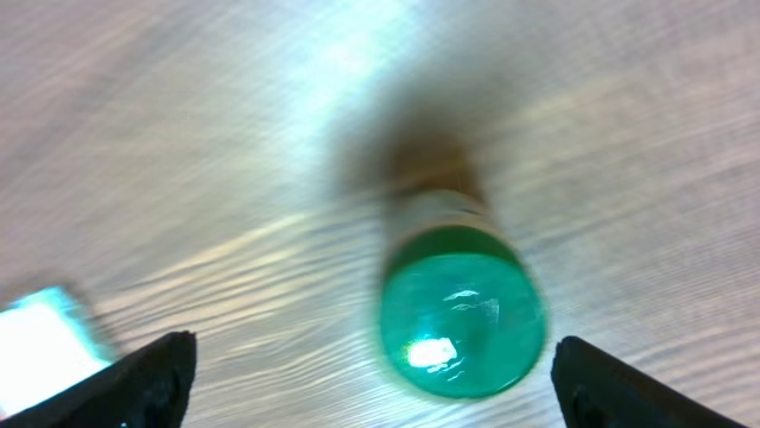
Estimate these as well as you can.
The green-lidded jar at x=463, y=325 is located 2.2 in from the end effector's fingertips.
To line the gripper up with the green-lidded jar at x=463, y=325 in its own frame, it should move 1.2 in right and 1.0 in down.
